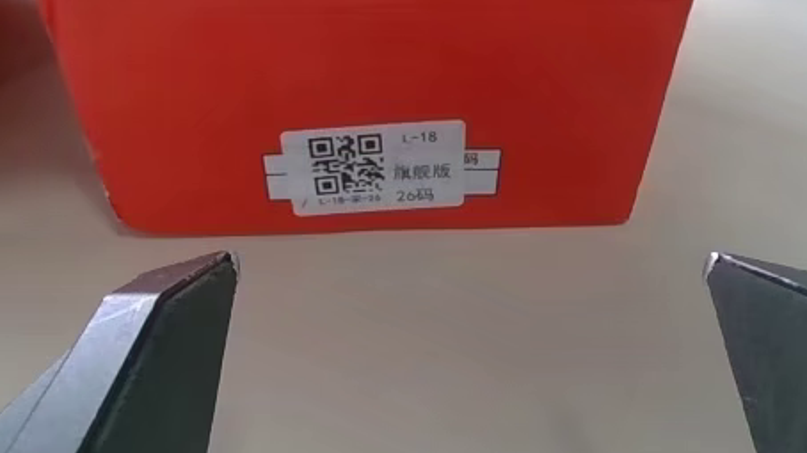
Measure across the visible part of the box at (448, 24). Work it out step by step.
Actual span ≈ 13.3 cm
Endpoints: (48, 24), (683, 24)
Span in pixels = 683 − 48 = 635 px
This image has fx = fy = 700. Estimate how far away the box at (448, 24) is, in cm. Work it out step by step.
Depth = focal length × actual span / span in pixels = 700 × 13.3 / 635 = 14.7 cm
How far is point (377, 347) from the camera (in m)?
0.161
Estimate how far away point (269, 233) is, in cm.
18.4
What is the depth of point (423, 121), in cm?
16.3
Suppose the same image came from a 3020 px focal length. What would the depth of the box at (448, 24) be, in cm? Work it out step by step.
Depth = focal length × actual span / span in pixels = 3020 × 13.3 / 635 = 63.3 cm
